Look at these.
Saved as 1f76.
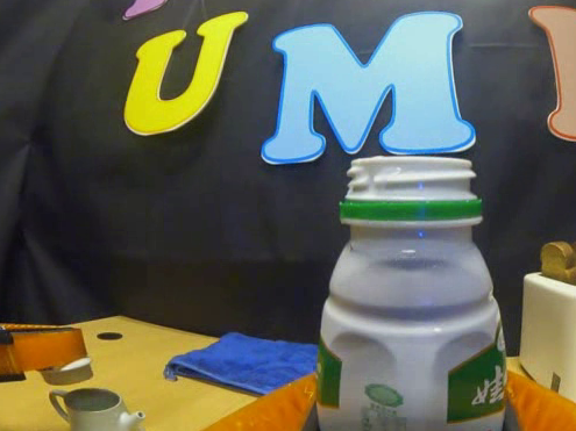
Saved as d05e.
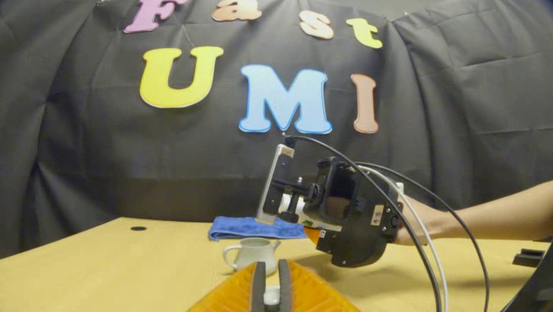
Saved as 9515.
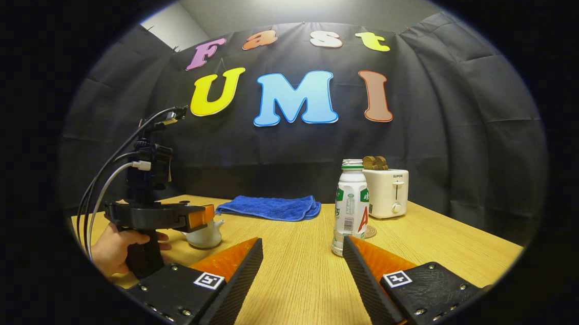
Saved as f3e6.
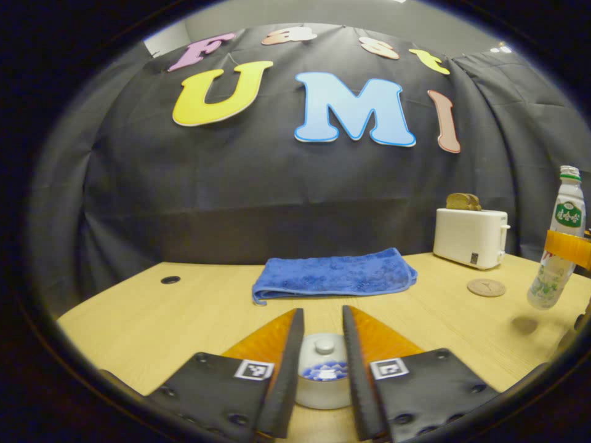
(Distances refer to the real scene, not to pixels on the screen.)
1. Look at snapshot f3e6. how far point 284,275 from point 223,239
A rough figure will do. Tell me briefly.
The distance is about 26cm.
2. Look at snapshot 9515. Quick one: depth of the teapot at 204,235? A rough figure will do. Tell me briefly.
I'd say 26cm.
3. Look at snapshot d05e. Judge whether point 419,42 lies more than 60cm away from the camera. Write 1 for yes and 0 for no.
1
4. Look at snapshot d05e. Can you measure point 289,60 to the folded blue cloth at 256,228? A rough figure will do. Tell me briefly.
They're about 82cm apart.
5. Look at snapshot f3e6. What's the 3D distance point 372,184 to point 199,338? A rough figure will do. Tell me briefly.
Roughly 57cm.
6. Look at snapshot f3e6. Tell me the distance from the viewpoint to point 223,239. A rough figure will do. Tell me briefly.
Roughly 55cm from the viewpoint.
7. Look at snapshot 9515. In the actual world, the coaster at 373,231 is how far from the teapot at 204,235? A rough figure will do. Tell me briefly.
Straight line: 39cm.
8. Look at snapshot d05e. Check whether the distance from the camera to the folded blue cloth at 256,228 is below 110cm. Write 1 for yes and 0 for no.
1
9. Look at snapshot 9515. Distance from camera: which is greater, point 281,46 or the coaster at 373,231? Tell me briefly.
Point 281,46 sits farther back.
